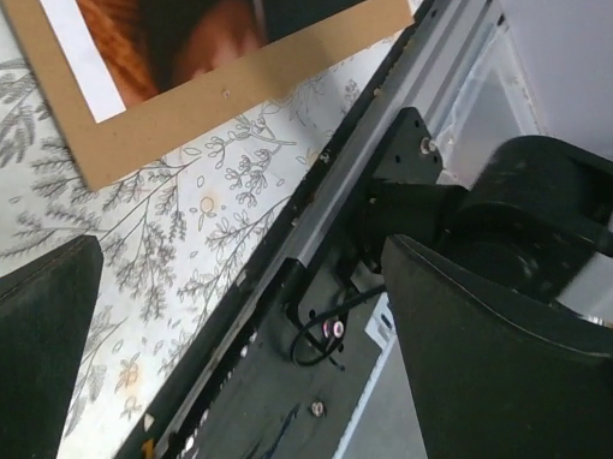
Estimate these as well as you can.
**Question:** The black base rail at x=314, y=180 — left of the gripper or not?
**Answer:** no

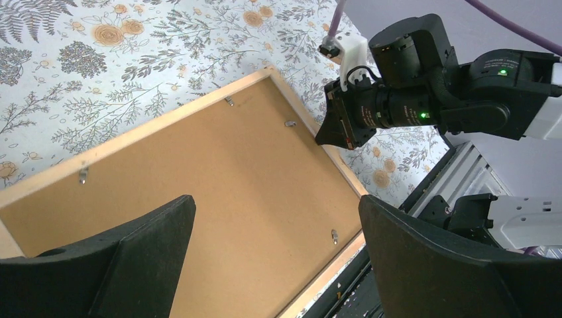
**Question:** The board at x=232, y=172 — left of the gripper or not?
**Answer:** yes

